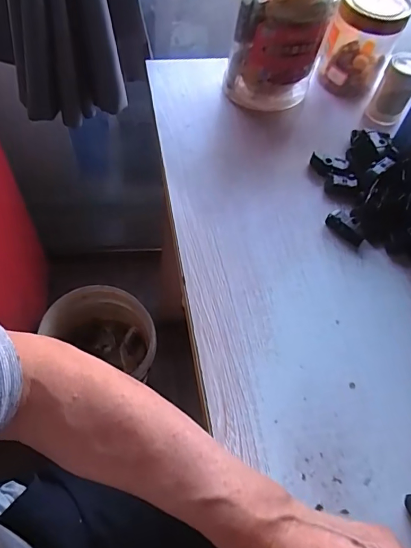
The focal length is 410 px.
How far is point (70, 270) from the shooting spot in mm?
1317

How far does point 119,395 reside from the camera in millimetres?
300

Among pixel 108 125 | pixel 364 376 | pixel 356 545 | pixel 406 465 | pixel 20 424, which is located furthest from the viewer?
pixel 108 125

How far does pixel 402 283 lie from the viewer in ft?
1.494

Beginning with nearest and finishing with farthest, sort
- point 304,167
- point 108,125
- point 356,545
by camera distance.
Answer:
point 356,545 < point 304,167 < point 108,125

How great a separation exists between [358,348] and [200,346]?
15.4 centimetres

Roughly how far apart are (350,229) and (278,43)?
230mm

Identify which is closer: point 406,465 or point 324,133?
point 406,465

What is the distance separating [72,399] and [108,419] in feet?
0.101

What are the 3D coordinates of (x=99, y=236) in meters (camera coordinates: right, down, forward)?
(-0.383, -0.131, 1.491)

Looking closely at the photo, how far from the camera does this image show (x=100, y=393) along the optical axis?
11.69 inches

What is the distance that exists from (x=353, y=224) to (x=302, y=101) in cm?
22.7

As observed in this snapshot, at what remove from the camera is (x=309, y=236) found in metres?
0.476

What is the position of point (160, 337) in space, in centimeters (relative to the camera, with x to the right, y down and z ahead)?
(-13.7, 19.2, 123.4)

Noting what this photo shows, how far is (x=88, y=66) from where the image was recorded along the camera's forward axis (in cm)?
58.8

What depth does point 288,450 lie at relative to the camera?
350mm

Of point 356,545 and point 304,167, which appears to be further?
point 304,167

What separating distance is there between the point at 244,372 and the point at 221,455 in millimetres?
96

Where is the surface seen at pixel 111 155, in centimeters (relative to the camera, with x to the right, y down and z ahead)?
(-26.6, -33.2, 118.9)

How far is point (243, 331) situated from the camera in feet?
1.334

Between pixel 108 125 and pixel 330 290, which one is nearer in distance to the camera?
pixel 330 290

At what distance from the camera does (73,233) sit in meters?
1.472

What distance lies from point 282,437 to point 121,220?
1.236m
